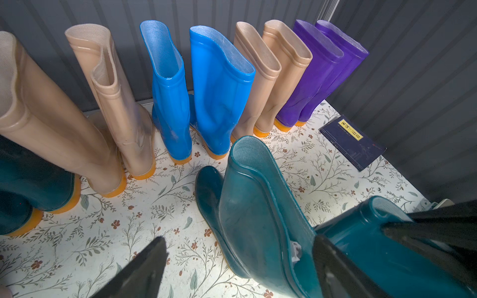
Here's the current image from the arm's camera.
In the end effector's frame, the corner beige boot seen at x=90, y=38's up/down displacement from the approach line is 113 millimeters up.
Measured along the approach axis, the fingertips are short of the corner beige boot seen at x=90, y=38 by 238 millimeters.
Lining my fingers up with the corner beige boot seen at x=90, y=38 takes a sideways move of 228 millimeters to the left.
